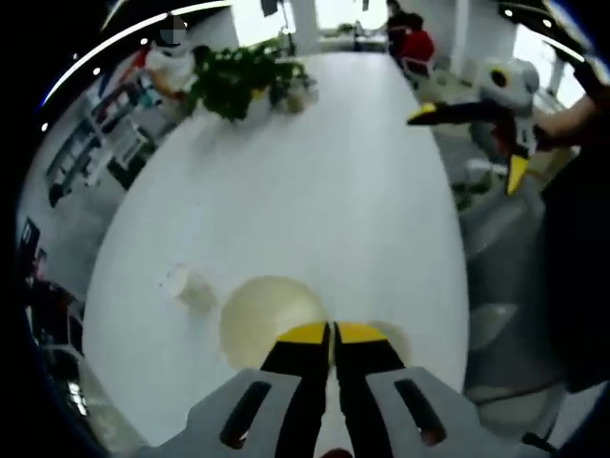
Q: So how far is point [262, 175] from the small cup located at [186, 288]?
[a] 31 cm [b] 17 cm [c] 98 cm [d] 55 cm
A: [a]
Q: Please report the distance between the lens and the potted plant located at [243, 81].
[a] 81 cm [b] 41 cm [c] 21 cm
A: [b]
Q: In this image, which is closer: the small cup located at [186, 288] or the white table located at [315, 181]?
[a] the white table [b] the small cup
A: [b]
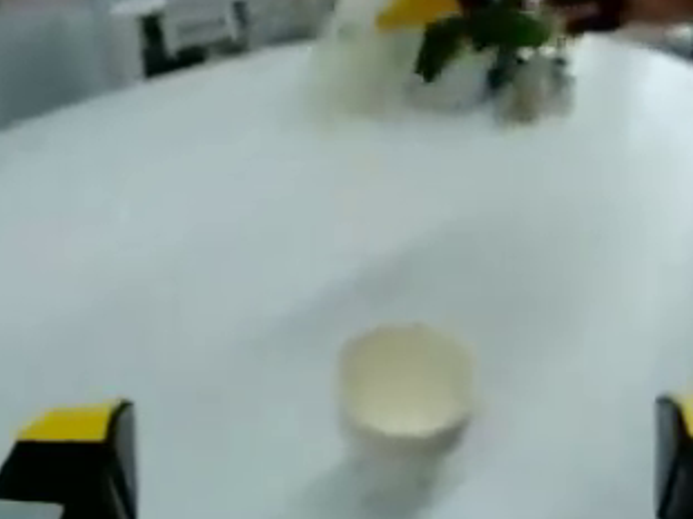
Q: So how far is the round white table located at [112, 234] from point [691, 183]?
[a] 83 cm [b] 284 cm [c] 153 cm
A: [a]
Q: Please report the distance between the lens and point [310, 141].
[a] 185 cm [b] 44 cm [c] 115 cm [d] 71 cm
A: [d]
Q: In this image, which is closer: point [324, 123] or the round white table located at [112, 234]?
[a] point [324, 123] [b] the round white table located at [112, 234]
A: [b]
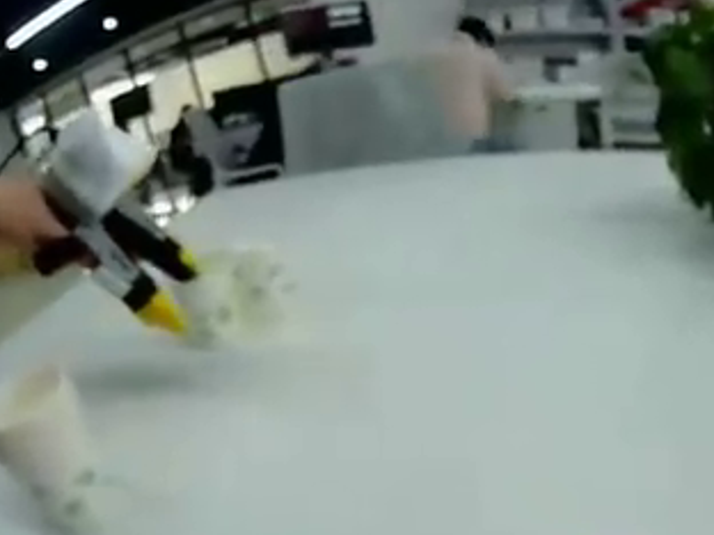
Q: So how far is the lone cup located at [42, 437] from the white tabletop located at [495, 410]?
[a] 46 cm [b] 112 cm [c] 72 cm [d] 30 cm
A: [d]
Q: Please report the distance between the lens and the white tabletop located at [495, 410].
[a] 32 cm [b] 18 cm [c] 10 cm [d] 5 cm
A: [a]
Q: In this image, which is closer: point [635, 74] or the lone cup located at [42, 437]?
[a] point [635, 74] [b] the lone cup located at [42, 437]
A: [b]
